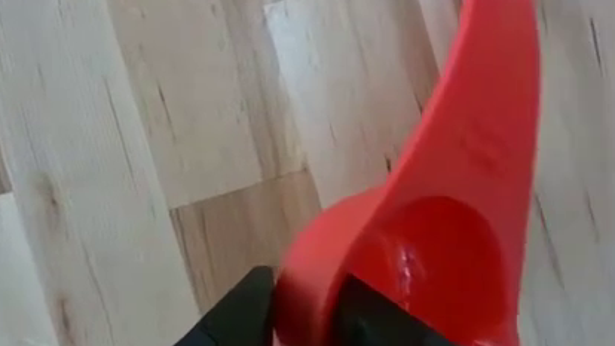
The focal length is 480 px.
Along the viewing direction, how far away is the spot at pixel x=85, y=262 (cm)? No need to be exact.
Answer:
approximately 14 centimetres
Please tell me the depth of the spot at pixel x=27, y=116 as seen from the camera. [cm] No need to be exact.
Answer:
approximately 14 centimetres
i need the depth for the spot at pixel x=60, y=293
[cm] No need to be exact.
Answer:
approximately 14 centimetres
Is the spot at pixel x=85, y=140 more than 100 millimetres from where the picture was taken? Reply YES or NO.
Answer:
YES
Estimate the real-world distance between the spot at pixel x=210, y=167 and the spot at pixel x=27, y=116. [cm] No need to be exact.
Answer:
approximately 6 centimetres
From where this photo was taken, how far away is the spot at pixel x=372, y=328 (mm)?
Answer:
approximately 75 millimetres
